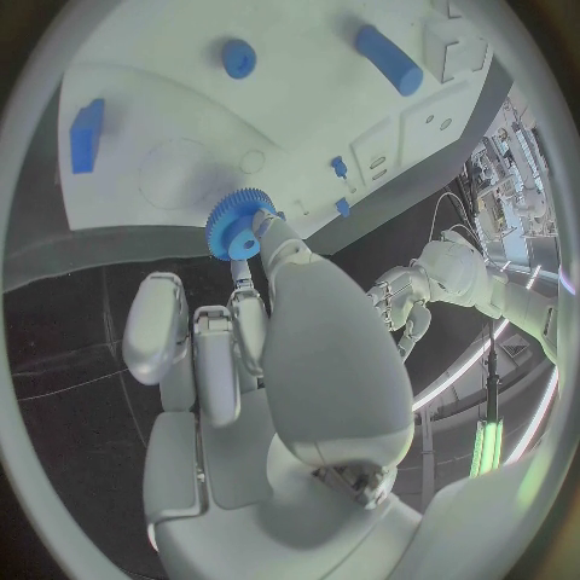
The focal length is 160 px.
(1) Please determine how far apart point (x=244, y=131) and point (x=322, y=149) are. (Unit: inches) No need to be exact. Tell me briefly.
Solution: Close to 3 inches.
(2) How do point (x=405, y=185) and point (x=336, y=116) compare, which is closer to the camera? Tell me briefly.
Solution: Should be point (x=336, y=116).
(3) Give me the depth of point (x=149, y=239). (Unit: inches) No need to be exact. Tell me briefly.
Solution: I'd say 6 inches.
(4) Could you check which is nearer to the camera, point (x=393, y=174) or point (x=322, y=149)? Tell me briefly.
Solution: It looks like point (x=322, y=149) is nearer.
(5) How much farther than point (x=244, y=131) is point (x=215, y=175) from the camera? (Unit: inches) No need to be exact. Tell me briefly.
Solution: by 1 inch
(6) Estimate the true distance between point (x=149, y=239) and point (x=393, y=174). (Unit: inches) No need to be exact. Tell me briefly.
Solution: approx 15 inches
